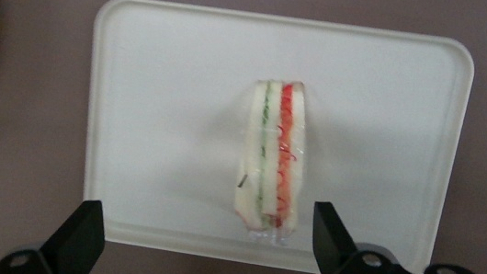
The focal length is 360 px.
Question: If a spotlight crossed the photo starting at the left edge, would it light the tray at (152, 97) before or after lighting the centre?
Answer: before

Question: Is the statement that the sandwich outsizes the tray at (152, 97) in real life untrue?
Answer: yes

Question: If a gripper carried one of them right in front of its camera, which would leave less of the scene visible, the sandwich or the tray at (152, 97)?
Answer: the tray

